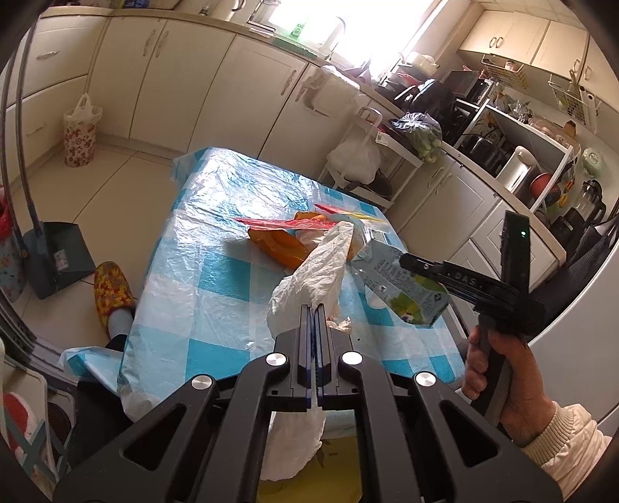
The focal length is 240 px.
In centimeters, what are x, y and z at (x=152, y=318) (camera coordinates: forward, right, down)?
(16.4, -13.0, 5.7)

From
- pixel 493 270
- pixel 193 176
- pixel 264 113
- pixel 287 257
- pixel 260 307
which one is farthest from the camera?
pixel 264 113

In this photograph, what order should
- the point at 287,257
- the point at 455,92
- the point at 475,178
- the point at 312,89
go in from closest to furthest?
1. the point at 287,257
2. the point at 475,178
3. the point at 312,89
4. the point at 455,92

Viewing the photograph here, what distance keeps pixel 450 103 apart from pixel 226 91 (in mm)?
1225

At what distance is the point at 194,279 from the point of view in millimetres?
217

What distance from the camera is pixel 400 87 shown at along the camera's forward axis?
114.1 cm

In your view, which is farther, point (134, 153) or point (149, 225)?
point (134, 153)

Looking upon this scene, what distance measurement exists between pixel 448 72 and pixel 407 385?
2.086 m

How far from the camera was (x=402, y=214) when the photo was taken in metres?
1.182

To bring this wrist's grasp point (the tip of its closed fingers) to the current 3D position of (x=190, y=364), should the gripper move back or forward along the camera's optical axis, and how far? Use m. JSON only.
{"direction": "forward", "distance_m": 0.025}

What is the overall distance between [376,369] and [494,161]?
141.1 centimetres

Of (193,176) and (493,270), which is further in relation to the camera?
(493,270)

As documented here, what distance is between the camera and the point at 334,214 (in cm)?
43.5

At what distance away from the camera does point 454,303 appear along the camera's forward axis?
31.54 inches

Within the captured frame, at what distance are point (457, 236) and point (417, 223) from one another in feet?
0.837

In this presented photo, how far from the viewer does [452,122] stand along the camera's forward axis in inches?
42.71

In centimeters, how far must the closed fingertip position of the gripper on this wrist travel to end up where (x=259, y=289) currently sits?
13.5

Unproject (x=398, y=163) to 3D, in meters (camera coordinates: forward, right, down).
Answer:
(1.231, 0.521, -0.506)

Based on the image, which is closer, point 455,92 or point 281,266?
point 281,266

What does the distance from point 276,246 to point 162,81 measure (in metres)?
1.113

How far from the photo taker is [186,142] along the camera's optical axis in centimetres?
100.8

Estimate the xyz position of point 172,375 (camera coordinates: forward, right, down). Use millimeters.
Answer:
(141, -102, 93)

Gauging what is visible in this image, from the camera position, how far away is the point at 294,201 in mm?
446

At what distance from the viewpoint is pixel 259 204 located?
14.92 inches

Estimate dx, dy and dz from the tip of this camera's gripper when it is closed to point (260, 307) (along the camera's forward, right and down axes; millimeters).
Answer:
(107, -49, 24)

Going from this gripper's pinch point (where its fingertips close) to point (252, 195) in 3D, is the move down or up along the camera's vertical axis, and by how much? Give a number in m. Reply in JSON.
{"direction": "up", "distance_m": 0.128}

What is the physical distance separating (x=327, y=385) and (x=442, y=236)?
1056 millimetres
